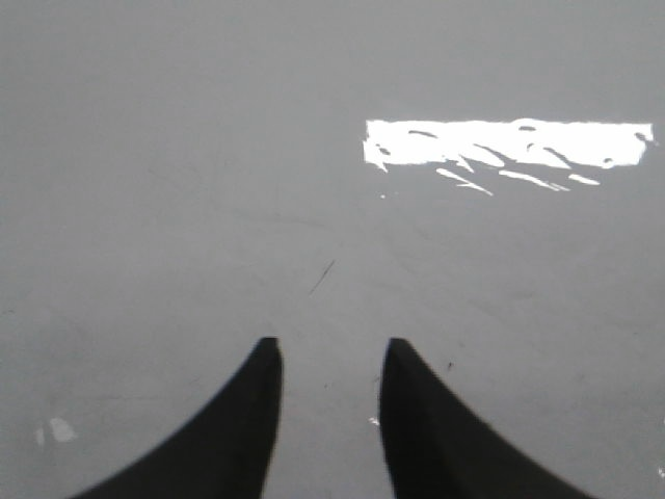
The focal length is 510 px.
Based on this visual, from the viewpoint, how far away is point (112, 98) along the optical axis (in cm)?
25.0

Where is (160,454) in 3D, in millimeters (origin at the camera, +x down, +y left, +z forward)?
(30, 23, 70)

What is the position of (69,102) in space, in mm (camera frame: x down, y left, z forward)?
(-61, 127, 249)

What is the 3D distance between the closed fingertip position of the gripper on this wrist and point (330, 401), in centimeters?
10.8

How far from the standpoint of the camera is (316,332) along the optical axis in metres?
0.223

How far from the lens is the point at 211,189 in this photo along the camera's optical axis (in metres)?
0.238

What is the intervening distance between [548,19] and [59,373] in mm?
284

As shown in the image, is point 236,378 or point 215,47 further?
point 215,47

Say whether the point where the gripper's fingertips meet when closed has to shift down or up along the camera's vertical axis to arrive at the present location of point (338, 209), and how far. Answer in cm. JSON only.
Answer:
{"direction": "up", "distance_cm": 4.2}

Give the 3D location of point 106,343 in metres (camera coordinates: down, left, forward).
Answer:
(0.049, 0.096, 0.219)

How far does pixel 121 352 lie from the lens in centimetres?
21.8

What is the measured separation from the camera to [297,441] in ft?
0.696

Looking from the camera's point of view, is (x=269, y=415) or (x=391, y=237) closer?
(x=269, y=415)

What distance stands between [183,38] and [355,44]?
0.285 feet

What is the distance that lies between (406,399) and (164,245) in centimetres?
16.9

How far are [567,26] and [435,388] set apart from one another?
0.789 ft

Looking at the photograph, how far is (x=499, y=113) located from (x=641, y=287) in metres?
0.102

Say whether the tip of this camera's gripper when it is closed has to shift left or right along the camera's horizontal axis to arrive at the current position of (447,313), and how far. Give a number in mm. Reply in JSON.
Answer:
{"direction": "right", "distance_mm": 51}

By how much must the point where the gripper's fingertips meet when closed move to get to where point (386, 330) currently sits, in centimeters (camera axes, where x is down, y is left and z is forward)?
(1.1, -2.4, 10.8)

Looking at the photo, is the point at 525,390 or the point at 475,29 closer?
the point at 525,390

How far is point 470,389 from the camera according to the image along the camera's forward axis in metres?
0.219

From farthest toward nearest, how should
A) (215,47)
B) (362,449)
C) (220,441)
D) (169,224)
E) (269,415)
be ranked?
(215,47) > (169,224) > (362,449) > (269,415) > (220,441)

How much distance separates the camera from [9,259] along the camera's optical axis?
0.742 feet

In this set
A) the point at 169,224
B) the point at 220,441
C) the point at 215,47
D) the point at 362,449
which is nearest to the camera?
the point at 220,441

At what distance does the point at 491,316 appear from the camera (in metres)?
0.226

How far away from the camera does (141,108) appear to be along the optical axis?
24.9 centimetres

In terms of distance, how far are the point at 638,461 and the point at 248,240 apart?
0.188 metres
